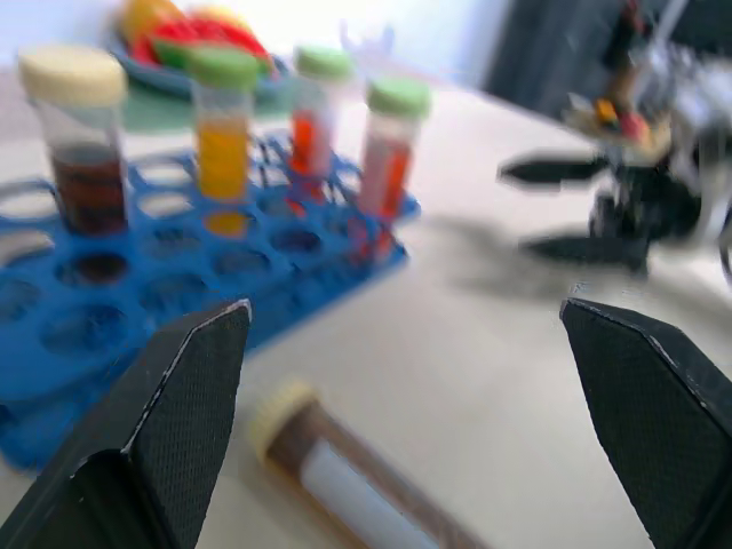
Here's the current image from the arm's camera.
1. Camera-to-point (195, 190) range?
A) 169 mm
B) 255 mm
B
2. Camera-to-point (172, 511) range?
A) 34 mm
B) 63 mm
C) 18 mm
B
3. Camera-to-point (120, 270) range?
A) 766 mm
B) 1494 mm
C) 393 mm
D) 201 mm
D
